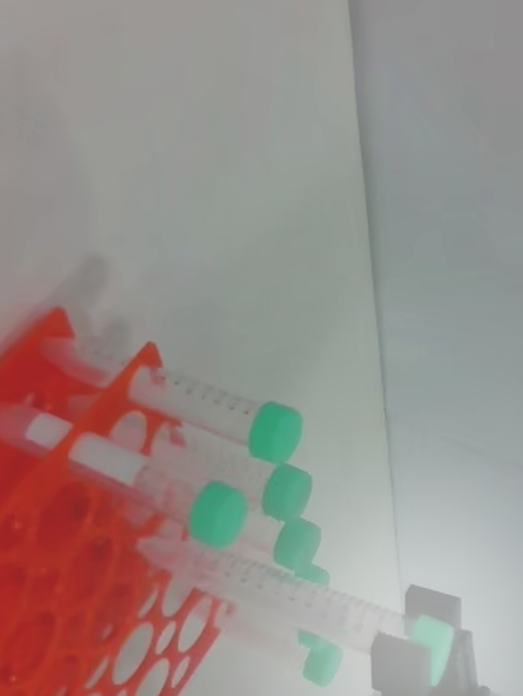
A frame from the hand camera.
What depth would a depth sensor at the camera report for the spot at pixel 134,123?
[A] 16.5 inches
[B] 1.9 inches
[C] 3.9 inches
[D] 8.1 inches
[A]
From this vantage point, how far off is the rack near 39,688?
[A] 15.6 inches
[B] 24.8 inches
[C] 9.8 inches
[A]
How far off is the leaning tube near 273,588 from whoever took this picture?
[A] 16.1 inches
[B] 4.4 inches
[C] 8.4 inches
[A]
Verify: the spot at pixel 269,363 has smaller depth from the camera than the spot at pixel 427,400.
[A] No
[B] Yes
[B]
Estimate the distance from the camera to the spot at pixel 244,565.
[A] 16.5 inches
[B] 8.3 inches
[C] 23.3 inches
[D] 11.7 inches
[A]
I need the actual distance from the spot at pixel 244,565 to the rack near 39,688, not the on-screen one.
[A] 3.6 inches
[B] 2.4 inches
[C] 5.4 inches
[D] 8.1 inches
[A]
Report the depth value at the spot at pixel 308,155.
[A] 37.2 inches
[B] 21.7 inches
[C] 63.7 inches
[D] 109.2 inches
[B]
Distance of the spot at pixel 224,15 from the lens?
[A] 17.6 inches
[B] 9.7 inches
[A]
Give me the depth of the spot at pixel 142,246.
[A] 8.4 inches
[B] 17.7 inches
[B]
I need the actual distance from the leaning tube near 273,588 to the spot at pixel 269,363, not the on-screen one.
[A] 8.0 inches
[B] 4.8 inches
[A]
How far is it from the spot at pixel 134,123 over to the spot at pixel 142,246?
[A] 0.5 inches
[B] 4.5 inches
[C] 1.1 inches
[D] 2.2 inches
[D]
